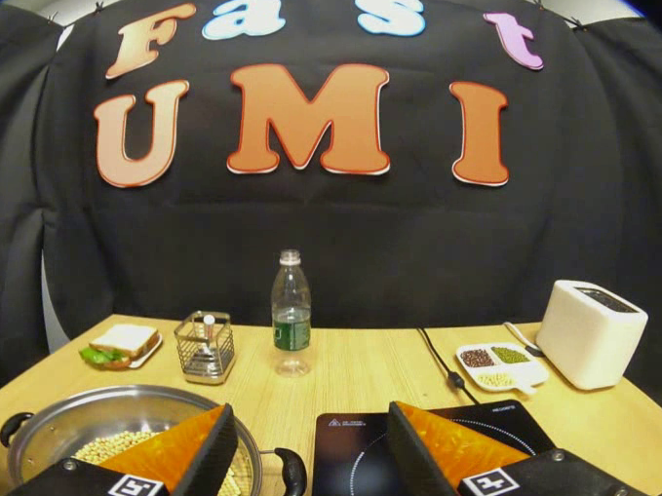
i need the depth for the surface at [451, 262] The surface at [451, 262] has a depth from the camera of 72.9 centimeters.
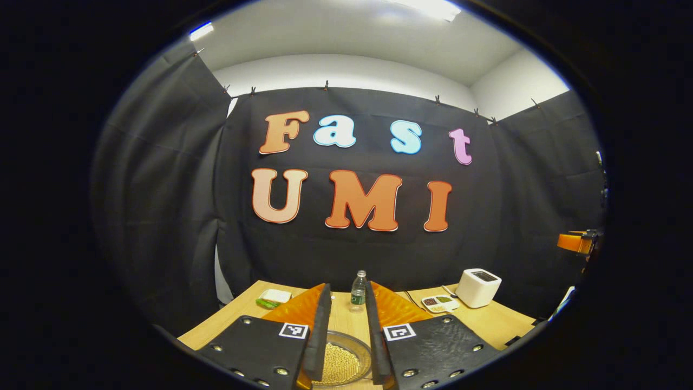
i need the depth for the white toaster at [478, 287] The white toaster at [478, 287] has a depth from the camera of 46.7 centimeters.
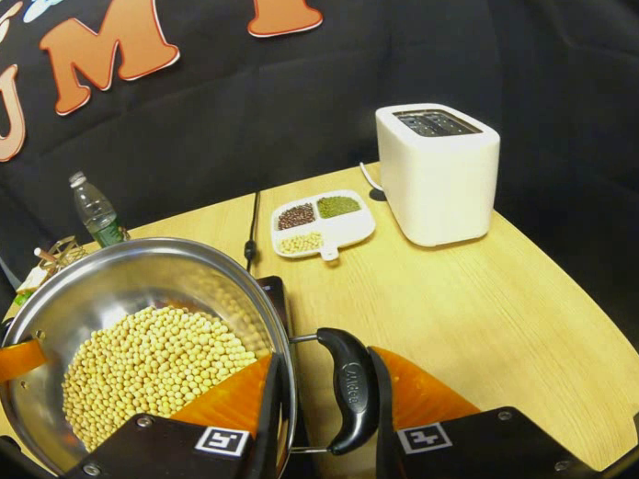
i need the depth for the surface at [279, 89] The surface at [279, 89] has a depth from the camera of 56.3 centimeters.
